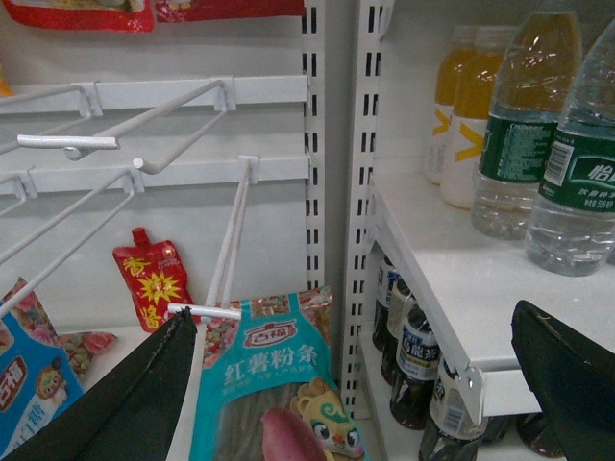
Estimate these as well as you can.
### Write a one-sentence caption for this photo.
Store shelves hold packaged food on the left and bottled drinks on the right, with dark gripper jaws in the foreground.

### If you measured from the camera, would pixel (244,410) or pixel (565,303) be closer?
pixel (565,303)

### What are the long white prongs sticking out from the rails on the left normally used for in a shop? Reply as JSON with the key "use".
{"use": "hanging packaged goods for display"}

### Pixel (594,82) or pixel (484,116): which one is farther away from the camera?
pixel (484,116)

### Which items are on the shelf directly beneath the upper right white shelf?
Dark bottles with printed labels

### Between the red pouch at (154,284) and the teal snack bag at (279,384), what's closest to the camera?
the teal snack bag

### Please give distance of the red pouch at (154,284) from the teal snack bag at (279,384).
~24.5 cm

